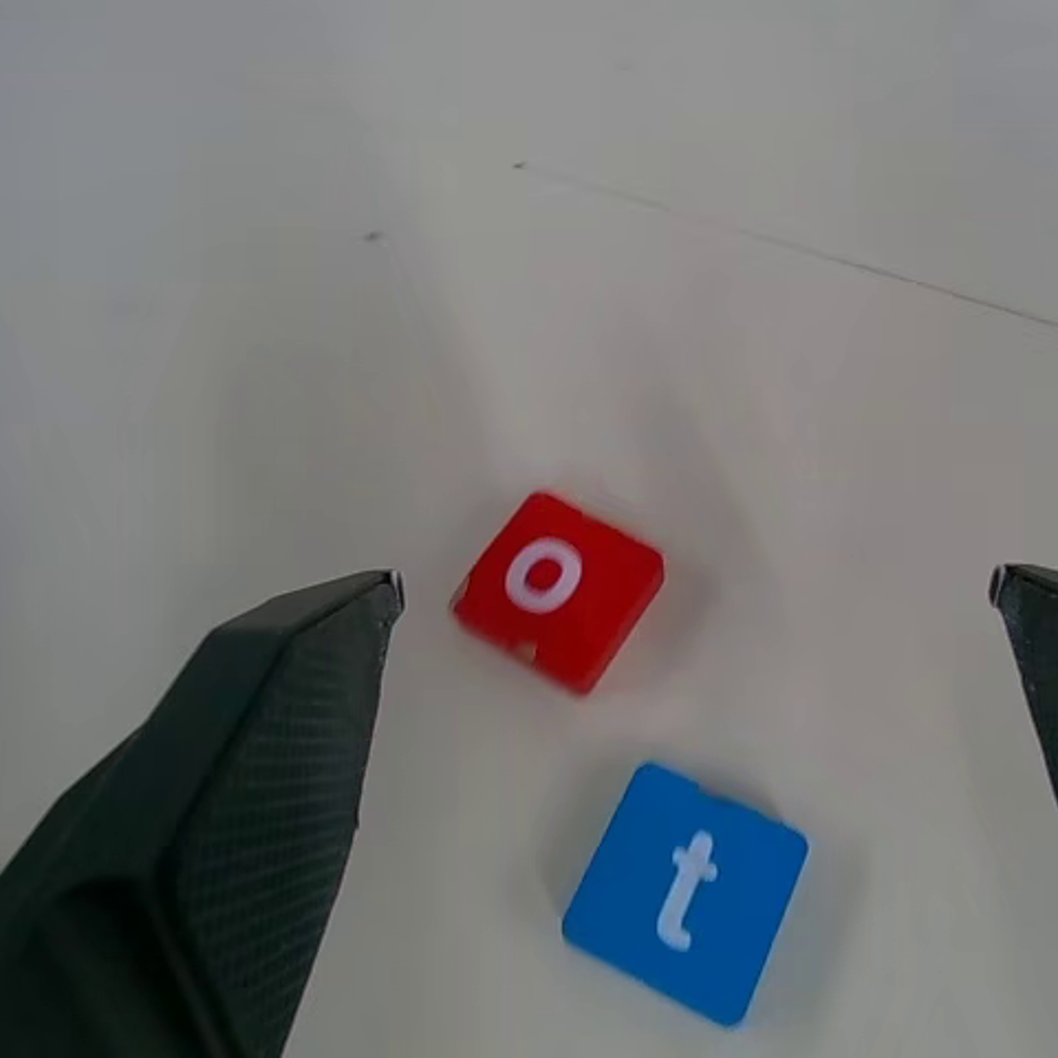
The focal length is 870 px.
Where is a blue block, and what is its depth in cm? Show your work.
Pixel: (682, 898)
Edge pixels: (646, 983), (733, 802)
Apparent size = √((733 − 646)² + (983 − 802)²) = 201 px
Real size ≈ 3.1 cm
Depth = focal length × real size / apparent size = 870 × 3.1 / 201 = 13.4 cm
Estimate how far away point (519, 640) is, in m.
0.165
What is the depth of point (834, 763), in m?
0.152
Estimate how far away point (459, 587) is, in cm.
17.4
